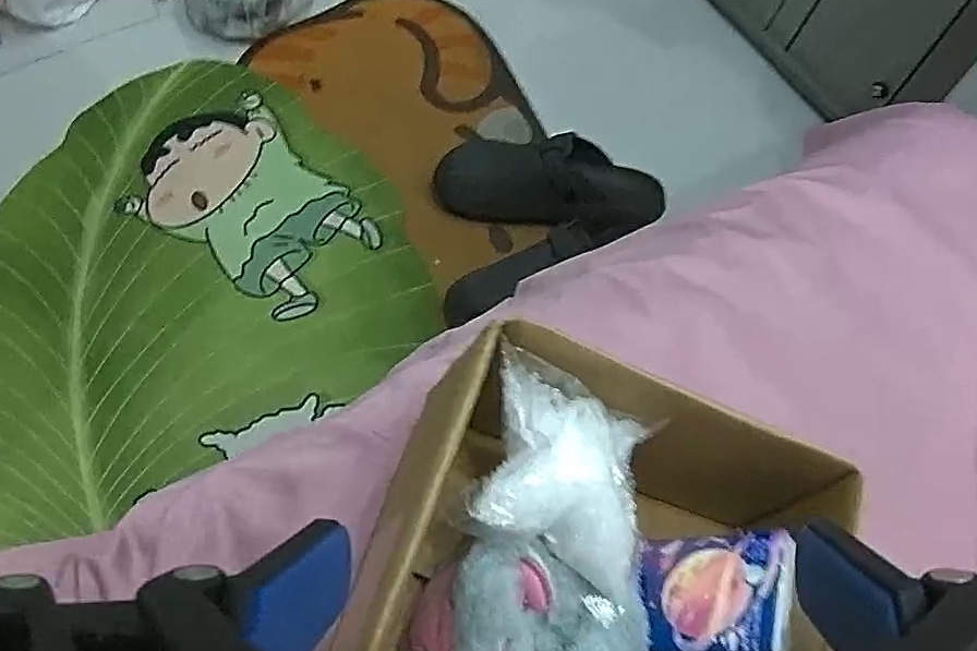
Which way must the camera pan, left or right, for the cardboard box seen at (708, 474) to leave the frame without ever passing the middle? Answer: left
If you covered the half of the photo that doesn't show the part of the cardboard box seen at (708, 474), which half would stay visible, right or left? Answer: right
